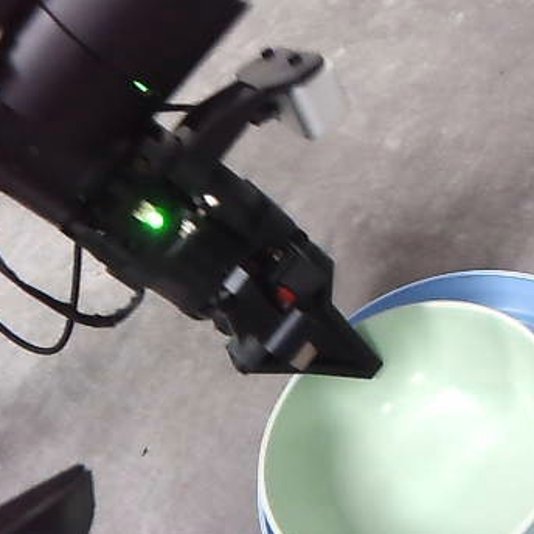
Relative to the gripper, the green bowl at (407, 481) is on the right.
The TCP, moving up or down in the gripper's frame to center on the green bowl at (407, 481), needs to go 12.1 cm down.
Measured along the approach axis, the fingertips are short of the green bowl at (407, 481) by 17.8 cm.
